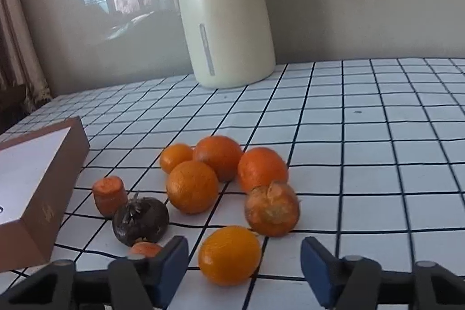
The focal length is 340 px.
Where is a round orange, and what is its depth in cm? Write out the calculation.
Position in the image: (229, 255)
Edge pixels: (207, 278), (253, 232)
Apparent size = √((253 − 207)² + (278 − 232)²) = 65 px
Real size ≈ 3.7 cm
Depth = focal length × real size ÷ apparent size = 340 × 3.7 ÷ 65 = 19.4 cm
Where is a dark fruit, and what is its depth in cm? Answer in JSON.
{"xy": [142, 219], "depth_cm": 22.4}
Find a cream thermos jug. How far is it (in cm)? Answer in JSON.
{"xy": [224, 15], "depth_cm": 43.7}
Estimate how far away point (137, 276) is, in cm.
8.2
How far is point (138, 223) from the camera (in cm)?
22.3
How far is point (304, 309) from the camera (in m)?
0.166
